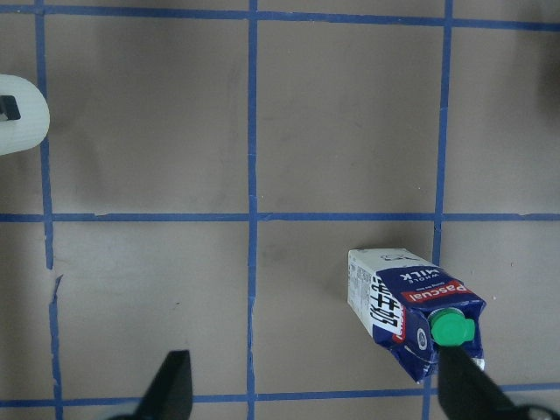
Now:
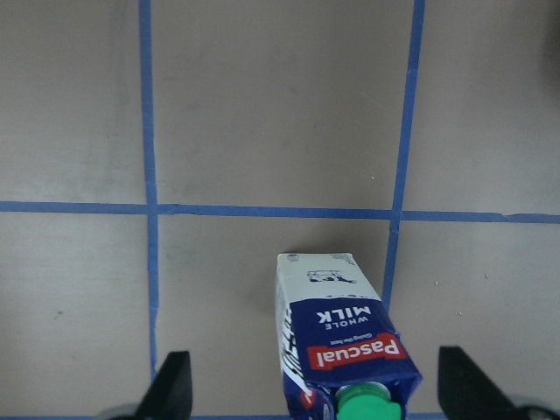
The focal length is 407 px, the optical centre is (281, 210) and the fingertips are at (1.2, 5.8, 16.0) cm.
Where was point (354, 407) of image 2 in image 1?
[443, 322]
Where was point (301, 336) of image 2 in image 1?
[393, 288]
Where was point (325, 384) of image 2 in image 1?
[421, 309]
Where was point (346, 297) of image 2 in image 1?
[417, 266]
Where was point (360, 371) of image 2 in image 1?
[443, 301]
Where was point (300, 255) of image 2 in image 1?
[368, 249]
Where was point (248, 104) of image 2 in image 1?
[325, 136]
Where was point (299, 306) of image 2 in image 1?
[385, 272]
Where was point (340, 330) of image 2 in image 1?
[420, 282]
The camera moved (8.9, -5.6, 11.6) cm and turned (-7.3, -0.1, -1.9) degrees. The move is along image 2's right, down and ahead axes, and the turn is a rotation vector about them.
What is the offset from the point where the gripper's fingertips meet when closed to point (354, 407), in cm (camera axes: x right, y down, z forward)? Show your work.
Match in image 1: (443, 322)
Lens distortion: small
Corrected for the turn = (443, 322) rotated by (7.3, 0.1, 1.9) degrees = (437, 273)
Parallax in y = 273 - 407 = -134 px
Pixels from centre = 273 - 210 = 63 px
Depth = (focal length × move down - pixels from centre × move ahead) / parallax = (407 × (-5.6) - 63 × 11.6) / (-134) = (-2279.2 - 730.8) / (-134) = -3010 / (-134) = 22.5 cm
Right of the camera = (x - centre x) × depth / focal length = (354 - 281) × 22.5 / 407 = 4.0 cm
Down from the camera = (y - centre y) × depth / focal length = (407 - 210) × 22.5 / 407 = 10.9 cm
Offset = (right, down, depth) - fingertips = (4.0, 10.9, 22.5) - (1.2, 5.8, 16.0) = (2.8, 5.1, 6.5) cm
Between the fingers? no
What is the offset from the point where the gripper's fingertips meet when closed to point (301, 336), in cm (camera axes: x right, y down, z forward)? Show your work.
Match in image 1: (393, 288)
Lens distortion: small
Corrected for the turn = (393, 288) rotated by (7.3, 0.1, 1.9) degrees = (390, 239)
Parallax in y = 239 - 336 = -97 px
Pixels from centre = 239 - 210 = 29 px
Depth = (focal length × move down - pixels from centre × move ahead) / parallax = (407 × (-5.6) - 29 × 11.6) / (-97) = (-2279.2 - 336.4) / (-97) = -2615.6 / (-97) = 27.0 cm
Right of the camera = (x - centre x) × depth / focal length = (301 - 281) × 27.0 / 407 = 1.3 cm
Down from the camera = (y - centre y) × depth / focal length = (336 - 210) × 27.0 / 407 = 8.4 cm
Offset = (right, down, depth) - fingertips = (1.3, 8.4, 27.0) - (1.2, 5.8, 16.0) = (0.1, 2.6, 11.0) cm
Between the fingers? no
